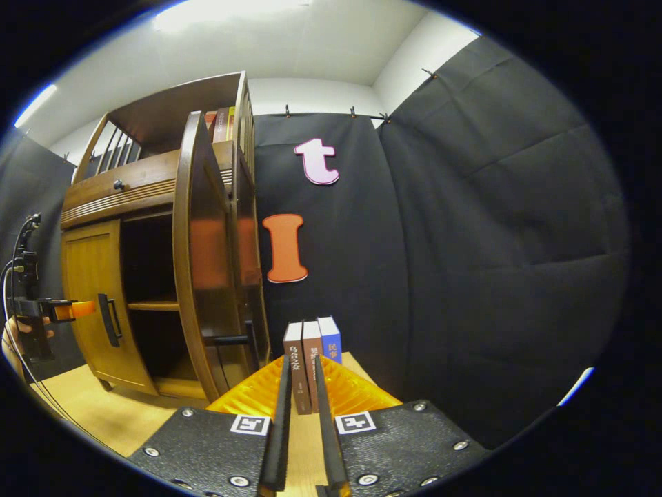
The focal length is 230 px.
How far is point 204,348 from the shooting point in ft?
0.384

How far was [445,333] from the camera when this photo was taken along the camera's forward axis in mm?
751

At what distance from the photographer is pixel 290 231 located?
95.2 cm

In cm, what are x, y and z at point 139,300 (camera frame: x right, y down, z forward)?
(-48.1, 15.2, 39.1)

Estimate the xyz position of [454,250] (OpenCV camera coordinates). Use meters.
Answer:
(0.477, 0.007, 0.757)

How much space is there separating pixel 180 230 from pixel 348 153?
3.726 ft

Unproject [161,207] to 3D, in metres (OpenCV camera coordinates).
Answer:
(-0.351, -0.103, 0.357)

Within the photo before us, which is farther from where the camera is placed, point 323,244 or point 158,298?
point 323,244

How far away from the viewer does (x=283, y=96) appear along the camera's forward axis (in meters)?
1.428

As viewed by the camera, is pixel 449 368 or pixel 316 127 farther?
pixel 316 127

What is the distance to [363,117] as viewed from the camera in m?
1.182

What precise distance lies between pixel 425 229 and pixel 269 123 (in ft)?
3.386

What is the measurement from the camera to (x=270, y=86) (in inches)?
57.30

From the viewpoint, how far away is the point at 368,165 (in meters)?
1.087

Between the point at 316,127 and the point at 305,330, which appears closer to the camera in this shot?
the point at 305,330

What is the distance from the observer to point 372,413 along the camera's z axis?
64 millimetres

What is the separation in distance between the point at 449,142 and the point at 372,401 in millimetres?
988

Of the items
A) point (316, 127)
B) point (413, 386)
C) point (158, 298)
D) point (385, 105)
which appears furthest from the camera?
point (385, 105)

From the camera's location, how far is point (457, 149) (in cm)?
69.3

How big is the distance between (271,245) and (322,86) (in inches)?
74.09

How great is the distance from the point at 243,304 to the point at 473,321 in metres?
0.746

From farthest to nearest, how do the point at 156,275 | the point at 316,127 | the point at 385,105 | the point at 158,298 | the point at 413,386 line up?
the point at 385,105, the point at 316,127, the point at 413,386, the point at 156,275, the point at 158,298

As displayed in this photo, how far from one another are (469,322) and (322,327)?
555 mm
